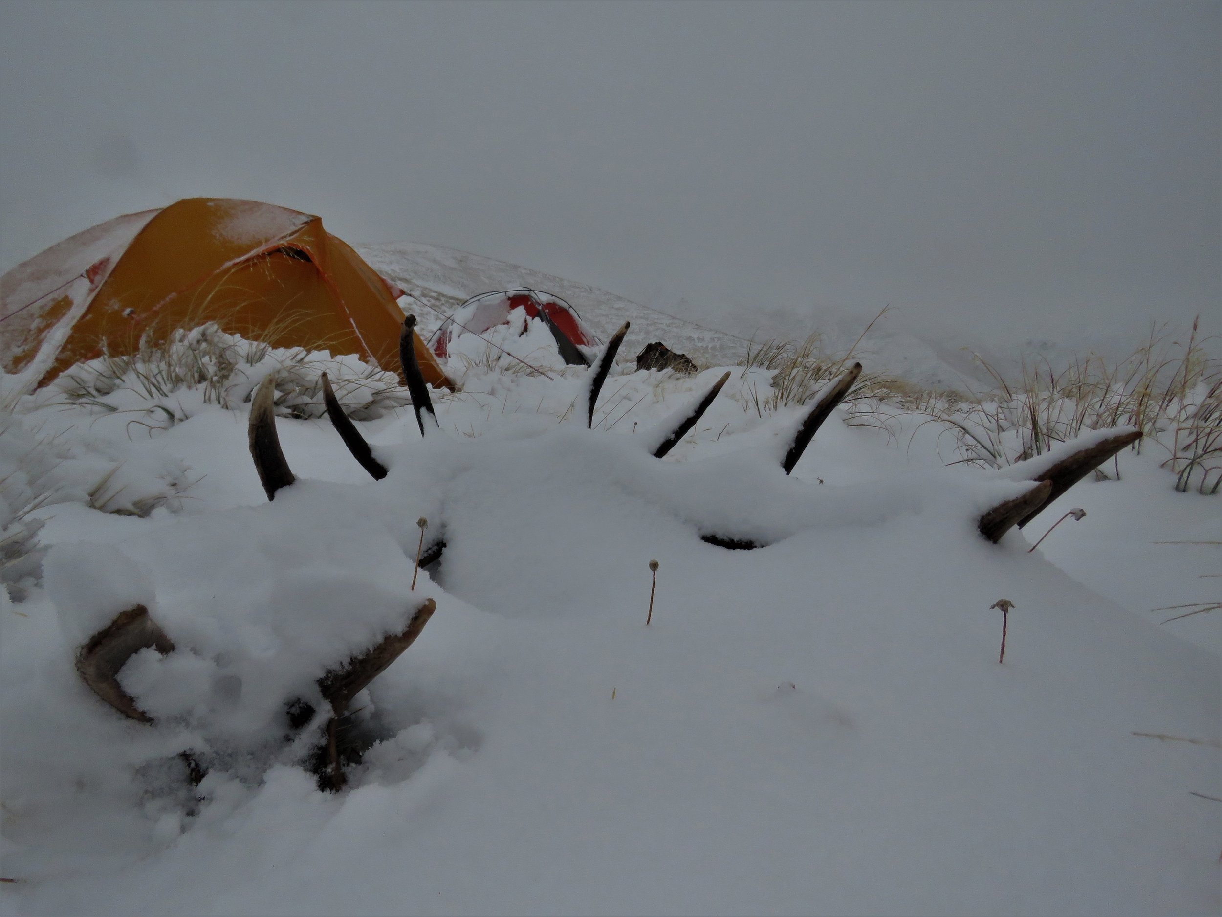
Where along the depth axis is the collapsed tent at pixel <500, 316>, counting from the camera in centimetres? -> 444.8 cm
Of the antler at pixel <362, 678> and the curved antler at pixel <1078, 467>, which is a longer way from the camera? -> The curved antler
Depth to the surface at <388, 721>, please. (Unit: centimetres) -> 61.3 cm
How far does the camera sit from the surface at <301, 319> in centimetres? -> 251.7 cm
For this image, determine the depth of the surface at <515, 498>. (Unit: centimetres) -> 81.2 cm
